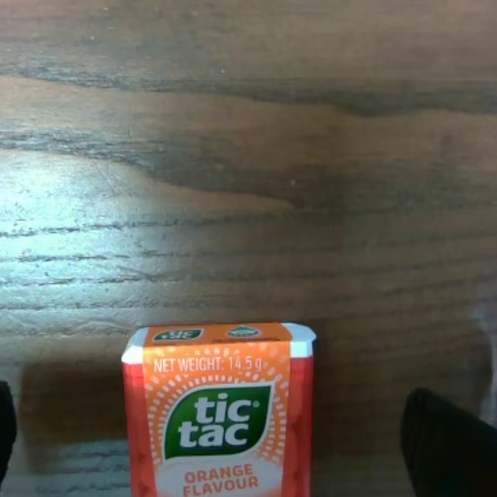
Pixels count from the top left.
1. How far am I from the orange mint box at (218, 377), measured at the fingertips?
1.5 cm
